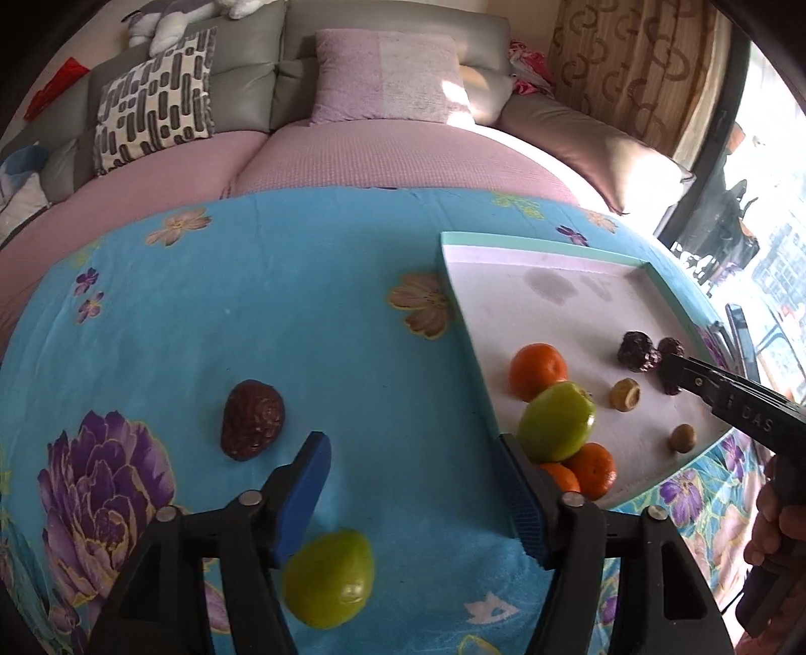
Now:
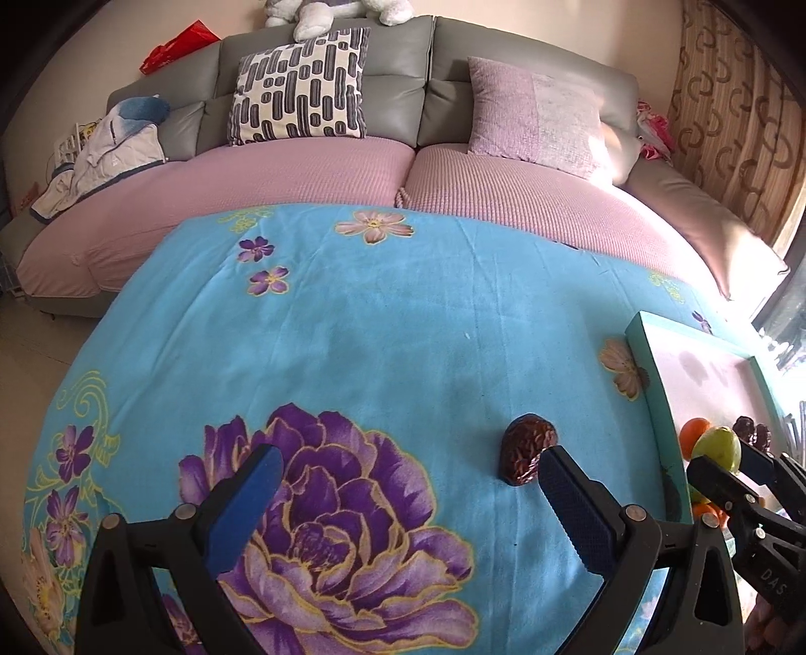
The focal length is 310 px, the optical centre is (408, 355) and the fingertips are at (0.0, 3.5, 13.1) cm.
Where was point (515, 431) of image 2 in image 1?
[227, 401]
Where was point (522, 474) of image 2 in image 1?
[235, 445]
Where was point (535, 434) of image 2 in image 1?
[239, 404]
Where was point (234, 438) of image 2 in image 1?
[62, 449]
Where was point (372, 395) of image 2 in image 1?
[140, 390]
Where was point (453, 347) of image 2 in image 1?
[212, 326]
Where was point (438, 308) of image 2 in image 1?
[206, 291]
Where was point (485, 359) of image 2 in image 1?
[239, 330]
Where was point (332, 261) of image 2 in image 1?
[134, 273]
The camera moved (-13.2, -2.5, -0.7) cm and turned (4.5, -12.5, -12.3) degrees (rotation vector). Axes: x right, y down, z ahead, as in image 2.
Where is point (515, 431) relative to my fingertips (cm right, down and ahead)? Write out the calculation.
In image 1: (227, 401)
Lens distortion: too large to triangulate
Depth by eye ≈ 17.0 cm
Right of the camera ≈ 6.3 cm
Down from the camera ≈ 4.5 cm
Offset = (right, down, depth) − fingertips = (6.3, 4.5, 17.0) − (0.0, 3.5, 13.1) = (6.3, 1.0, 3.9) cm
Would the fingertips close on that exact spot? no
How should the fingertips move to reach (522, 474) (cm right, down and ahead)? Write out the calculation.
In image 1: (235, 445)
Lens distortion: too large to triangulate
Depth by eye ≈ 15.8 cm
Right of the camera ≈ 6.5 cm
Down from the camera ≈ 6.7 cm
Offset = (right, down, depth) − fingertips = (6.5, 6.7, 15.8) − (0.0, 3.5, 13.1) = (6.5, 3.2, 2.7) cm
Would the fingertips close on that exact spot? no
